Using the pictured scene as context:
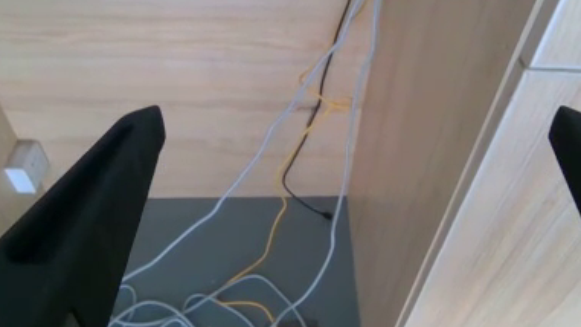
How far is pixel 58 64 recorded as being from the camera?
1.00 metres

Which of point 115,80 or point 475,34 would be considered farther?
point 115,80

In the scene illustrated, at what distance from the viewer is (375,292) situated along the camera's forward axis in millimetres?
936

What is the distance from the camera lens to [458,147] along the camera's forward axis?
534 millimetres

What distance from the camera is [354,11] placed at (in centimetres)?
89.2

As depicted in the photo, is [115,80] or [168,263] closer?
[115,80]

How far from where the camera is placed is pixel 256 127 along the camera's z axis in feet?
3.66

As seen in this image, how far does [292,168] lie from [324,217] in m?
0.14

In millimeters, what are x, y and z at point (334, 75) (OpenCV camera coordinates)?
(88, -168, 1006)

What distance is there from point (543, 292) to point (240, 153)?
692 millimetres

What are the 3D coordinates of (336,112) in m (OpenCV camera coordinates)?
(0.097, -0.103, 1.078)

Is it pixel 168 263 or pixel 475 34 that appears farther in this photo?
pixel 168 263

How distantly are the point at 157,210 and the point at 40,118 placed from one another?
32.8cm

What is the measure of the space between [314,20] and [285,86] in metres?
0.16

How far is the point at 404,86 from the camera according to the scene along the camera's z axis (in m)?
0.74

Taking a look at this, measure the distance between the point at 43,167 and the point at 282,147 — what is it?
509 mm

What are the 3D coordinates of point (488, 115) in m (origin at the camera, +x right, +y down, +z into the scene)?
(0.182, -0.043, 0.464)

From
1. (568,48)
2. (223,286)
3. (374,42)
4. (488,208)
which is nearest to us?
(568,48)

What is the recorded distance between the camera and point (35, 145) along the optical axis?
112.0cm

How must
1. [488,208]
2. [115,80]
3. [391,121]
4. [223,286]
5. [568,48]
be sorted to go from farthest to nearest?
[223,286] > [115,80] > [391,121] > [488,208] > [568,48]

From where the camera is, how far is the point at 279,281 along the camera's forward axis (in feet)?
3.76

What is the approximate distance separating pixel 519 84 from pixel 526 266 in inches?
12.26

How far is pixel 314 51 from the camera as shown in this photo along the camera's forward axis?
0.97m
